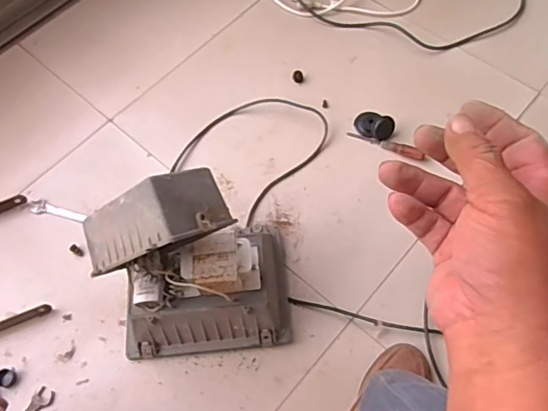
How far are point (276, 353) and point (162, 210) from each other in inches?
13.16

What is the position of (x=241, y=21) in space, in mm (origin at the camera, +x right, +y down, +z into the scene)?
(-69, -385, 1047)

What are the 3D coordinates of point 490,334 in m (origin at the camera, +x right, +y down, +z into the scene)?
(0.102, 0.061, 0.237)

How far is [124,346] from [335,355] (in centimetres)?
32.9

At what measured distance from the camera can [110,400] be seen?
748 mm

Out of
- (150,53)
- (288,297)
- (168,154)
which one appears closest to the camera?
(288,297)

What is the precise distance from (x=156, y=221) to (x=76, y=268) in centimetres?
34.7

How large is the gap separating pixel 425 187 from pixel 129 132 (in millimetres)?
744

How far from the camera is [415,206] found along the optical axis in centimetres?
30.0

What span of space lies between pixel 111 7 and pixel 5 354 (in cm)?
71.8

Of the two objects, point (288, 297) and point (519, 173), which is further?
point (288, 297)

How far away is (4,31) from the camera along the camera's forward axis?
1029 millimetres

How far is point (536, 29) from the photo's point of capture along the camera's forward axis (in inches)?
40.06

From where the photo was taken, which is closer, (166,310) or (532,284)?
(532,284)

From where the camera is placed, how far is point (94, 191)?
0.895 m

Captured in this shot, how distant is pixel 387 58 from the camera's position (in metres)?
0.998

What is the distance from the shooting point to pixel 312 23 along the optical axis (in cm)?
103.3

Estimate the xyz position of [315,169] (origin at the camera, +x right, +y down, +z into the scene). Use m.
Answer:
(0.074, -0.066, 0.897)

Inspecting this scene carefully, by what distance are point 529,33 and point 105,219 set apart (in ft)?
2.956

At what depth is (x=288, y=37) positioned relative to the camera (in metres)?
1.023

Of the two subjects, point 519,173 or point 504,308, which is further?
point 519,173

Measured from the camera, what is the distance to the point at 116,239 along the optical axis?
0.618 metres

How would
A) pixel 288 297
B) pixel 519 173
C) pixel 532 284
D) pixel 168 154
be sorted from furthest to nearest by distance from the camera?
pixel 168 154, pixel 288 297, pixel 519 173, pixel 532 284
